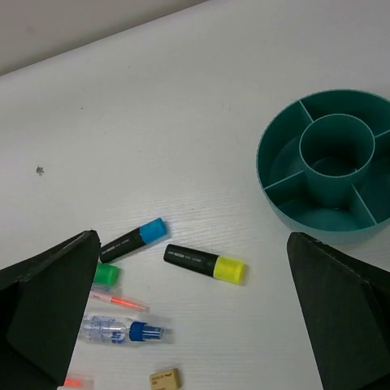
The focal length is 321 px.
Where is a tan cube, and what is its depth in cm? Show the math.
Position in the image: (166, 378)
Edges: (150, 378), (181, 378)
Apparent size = 181 - 150 = 31 px
Physical size ≈ 3.7 cm
Distance from the camera = focal length · physical size / apparent size = 321 · 3.7 / 31 = 38.3 cm
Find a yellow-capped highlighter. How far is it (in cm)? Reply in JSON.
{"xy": [204, 263], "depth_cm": 39.1}
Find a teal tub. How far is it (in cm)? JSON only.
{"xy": [316, 214], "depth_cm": 34.6}
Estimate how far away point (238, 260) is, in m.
0.39
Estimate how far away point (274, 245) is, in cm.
38.4
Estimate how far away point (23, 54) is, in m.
0.65
